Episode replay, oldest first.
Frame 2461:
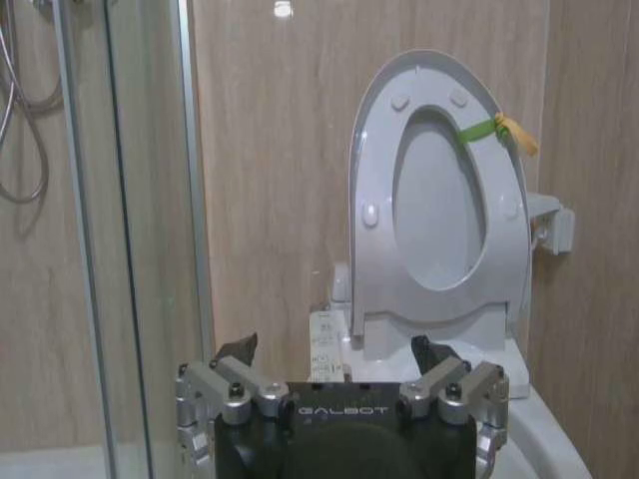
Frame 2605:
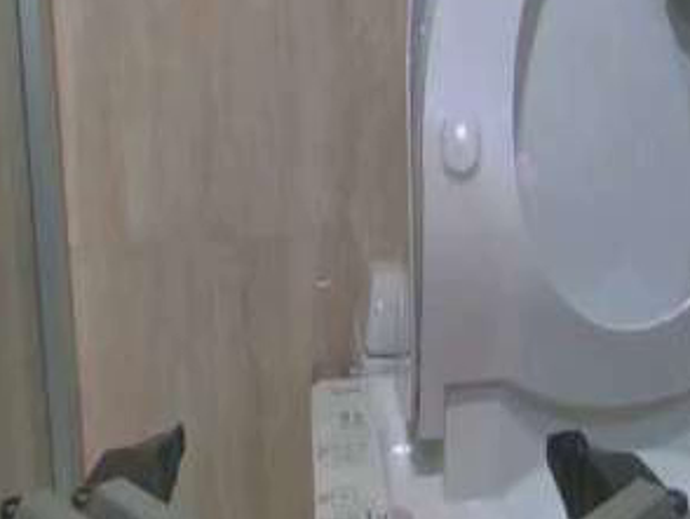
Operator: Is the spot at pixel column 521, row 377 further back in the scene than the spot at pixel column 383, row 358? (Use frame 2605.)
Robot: No.
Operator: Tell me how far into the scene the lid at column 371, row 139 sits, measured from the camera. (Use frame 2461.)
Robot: 26.7 inches.
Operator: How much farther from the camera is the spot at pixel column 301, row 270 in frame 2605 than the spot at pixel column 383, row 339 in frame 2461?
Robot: 11.1 inches.
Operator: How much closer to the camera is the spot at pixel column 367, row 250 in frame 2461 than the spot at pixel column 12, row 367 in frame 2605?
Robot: 9.5 inches.
